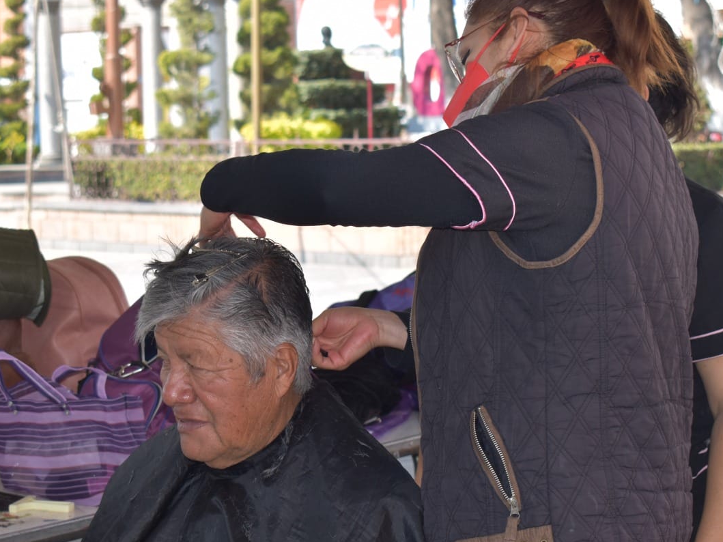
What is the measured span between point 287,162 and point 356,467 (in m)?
0.72

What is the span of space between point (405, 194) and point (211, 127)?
20417mm

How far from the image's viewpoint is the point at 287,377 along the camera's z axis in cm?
201

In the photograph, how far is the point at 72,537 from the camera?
7.90 ft

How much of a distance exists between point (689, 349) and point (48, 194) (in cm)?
1756

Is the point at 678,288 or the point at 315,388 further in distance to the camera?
the point at 315,388

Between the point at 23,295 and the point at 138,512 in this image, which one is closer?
the point at 138,512

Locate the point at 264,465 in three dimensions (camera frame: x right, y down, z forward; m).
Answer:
(-0.16, 0.33, 2.01)

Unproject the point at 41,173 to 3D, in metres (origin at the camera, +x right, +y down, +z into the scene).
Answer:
(-6.91, -2.11, 25.44)

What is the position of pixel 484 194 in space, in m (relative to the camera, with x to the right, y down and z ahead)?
(0.14, -0.09, 1.37)

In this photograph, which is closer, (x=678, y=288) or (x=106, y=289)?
(x=678, y=288)

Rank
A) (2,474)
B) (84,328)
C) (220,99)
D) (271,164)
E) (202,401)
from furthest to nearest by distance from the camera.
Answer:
(220,99)
(84,328)
(2,474)
(202,401)
(271,164)

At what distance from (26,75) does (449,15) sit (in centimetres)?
2017

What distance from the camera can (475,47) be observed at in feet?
5.33

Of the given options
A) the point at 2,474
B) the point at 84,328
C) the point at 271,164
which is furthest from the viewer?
the point at 84,328

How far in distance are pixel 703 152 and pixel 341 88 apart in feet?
24.0

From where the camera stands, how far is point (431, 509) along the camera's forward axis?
1.55 meters

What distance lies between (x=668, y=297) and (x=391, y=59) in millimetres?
19529

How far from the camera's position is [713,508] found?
1.78 metres

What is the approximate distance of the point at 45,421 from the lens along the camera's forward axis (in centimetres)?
255

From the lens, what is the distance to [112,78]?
17189mm

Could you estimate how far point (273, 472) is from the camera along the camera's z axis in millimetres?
1993

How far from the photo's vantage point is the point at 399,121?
874 inches
